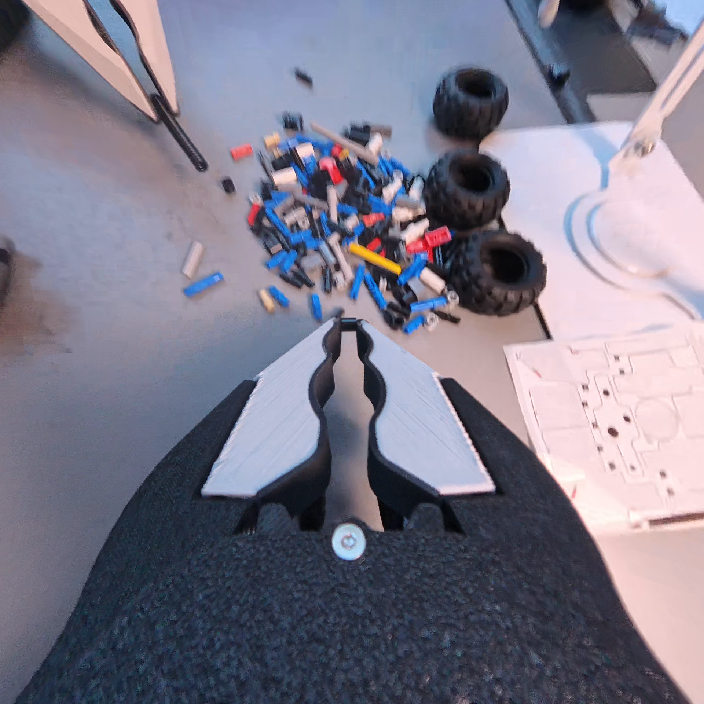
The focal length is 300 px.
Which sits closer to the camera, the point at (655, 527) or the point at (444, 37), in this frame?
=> point at (655, 527)
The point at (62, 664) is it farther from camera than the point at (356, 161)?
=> No
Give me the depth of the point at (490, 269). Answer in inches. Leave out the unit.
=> 7.8
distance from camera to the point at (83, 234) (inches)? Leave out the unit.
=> 7.4
